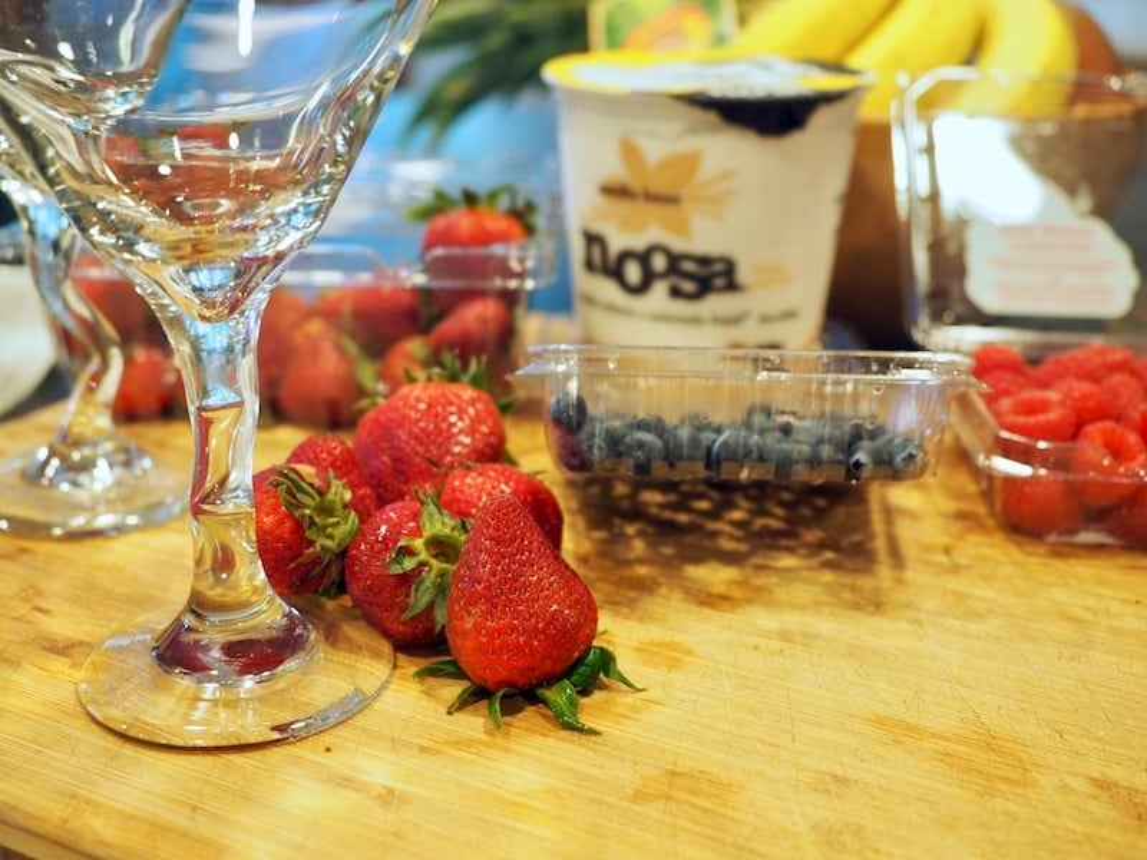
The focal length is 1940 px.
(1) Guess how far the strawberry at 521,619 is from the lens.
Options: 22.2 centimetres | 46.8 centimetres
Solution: 46.8 centimetres
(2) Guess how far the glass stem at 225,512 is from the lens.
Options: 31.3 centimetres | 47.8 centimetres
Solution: 47.8 centimetres
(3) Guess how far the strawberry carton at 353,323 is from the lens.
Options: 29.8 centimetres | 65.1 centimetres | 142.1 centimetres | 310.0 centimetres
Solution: 65.1 centimetres
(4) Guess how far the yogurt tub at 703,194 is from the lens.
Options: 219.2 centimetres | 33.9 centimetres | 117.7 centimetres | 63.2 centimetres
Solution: 63.2 centimetres
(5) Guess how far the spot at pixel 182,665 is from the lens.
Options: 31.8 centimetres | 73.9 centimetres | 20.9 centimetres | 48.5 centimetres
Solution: 48.5 centimetres
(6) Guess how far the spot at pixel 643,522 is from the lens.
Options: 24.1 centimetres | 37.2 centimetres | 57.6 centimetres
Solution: 57.6 centimetres
